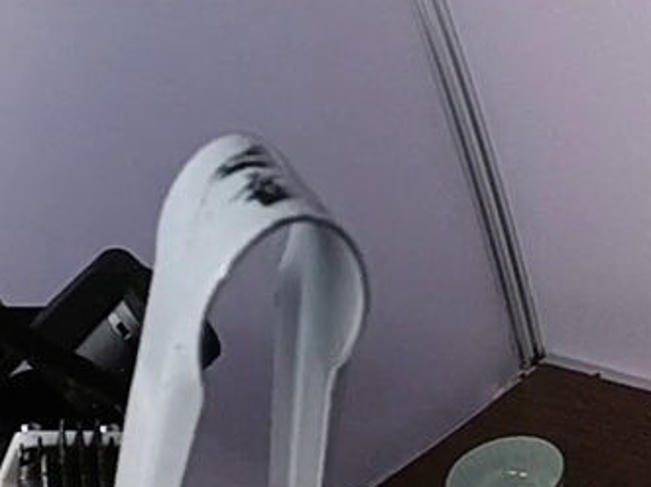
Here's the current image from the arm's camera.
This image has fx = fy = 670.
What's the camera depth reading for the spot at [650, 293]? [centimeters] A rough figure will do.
67

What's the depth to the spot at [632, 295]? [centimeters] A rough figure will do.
69

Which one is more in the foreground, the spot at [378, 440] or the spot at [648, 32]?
spot at [648, 32]

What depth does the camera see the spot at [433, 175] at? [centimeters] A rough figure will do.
79

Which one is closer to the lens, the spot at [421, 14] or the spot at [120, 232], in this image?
spot at [120, 232]

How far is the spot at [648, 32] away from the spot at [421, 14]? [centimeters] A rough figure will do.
29

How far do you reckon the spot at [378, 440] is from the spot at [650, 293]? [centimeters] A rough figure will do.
35

